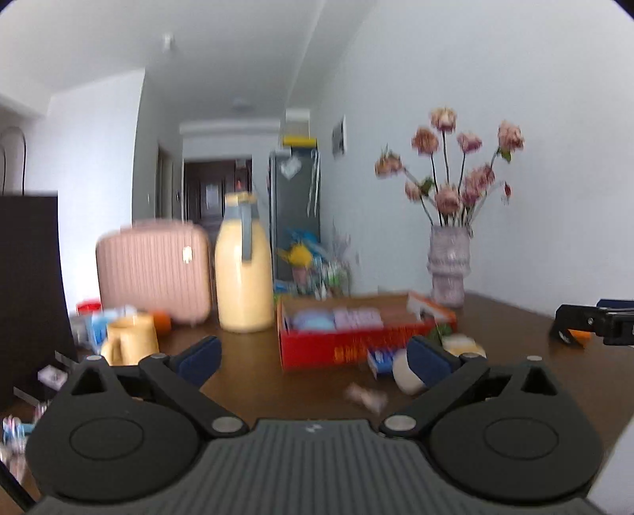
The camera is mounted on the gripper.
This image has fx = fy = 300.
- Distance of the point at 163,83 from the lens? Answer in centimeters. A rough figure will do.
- 264 centimeters
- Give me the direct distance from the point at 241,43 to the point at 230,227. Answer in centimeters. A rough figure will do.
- 250 centimeters
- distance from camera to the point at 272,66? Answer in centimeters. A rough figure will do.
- 264 centimeters
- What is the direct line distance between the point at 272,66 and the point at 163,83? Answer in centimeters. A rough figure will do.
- 131 centimeters
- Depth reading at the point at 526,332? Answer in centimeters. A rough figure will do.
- 56 centimeters
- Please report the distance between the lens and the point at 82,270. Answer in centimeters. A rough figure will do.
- 237 centimeters
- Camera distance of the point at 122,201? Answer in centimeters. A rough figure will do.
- 241 centimeters
